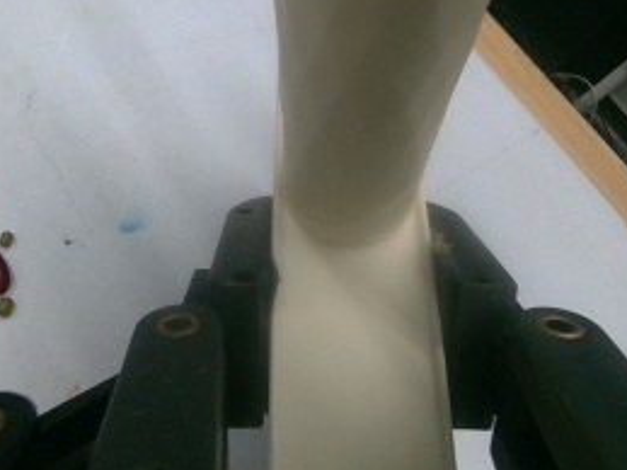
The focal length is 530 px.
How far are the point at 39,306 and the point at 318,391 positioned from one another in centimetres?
11.8

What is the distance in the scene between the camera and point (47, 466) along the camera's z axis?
2.40 inches

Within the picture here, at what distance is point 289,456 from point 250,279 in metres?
0.03

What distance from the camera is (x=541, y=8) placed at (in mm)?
1566

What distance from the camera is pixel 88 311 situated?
0.17 m

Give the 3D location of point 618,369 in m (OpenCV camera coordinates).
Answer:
(0.037, 0.016, 0.064)

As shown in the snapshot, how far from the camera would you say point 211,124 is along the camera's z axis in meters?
0.22

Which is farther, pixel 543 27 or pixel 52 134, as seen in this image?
pixel 543 27

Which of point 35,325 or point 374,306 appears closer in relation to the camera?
point 374,306

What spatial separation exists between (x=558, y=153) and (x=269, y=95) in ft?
0.64

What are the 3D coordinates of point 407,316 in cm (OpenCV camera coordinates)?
(1.5, 1.3, 8.5)

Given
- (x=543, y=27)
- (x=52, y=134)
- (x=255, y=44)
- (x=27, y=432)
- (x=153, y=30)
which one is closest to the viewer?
(x=27, y=432)

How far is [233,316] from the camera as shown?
79mm

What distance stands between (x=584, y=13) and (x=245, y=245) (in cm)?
170.0

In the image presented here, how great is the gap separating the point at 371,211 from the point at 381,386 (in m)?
0.03

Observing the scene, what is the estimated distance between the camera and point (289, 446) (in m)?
0.07

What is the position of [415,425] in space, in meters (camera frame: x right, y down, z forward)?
(0.014, 0.027, 0.075)

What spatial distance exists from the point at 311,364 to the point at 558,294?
0.744 feet

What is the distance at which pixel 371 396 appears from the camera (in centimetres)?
7.7

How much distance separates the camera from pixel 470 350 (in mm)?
80

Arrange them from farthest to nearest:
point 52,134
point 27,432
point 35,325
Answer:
point 52,134 → point 35,325 → point 27,432

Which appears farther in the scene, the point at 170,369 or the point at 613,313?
the point at 613,313

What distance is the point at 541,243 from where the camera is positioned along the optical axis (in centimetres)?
28.3
